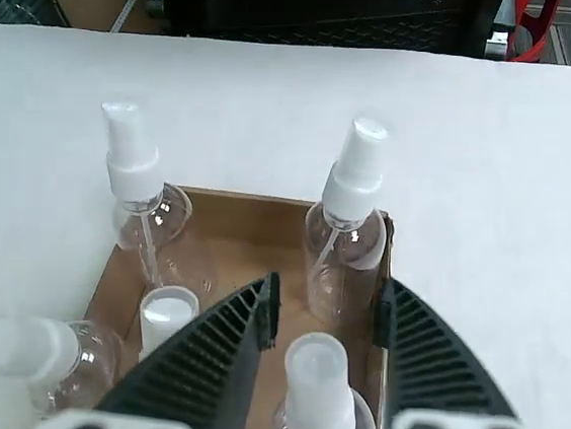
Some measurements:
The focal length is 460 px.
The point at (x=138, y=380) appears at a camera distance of 89 millimetres.
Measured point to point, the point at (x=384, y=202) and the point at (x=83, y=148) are 253 millimetres apart.
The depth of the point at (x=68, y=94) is 434 millimetres.
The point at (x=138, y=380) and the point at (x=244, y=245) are 242 millimetres apart.
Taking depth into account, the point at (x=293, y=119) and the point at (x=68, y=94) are 210 millimetres apart.
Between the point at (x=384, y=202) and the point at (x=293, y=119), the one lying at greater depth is the point at (x=293, y=119).
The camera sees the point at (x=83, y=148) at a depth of 395 millimetres.
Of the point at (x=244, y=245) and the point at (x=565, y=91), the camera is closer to the point at (x=244, y=245).
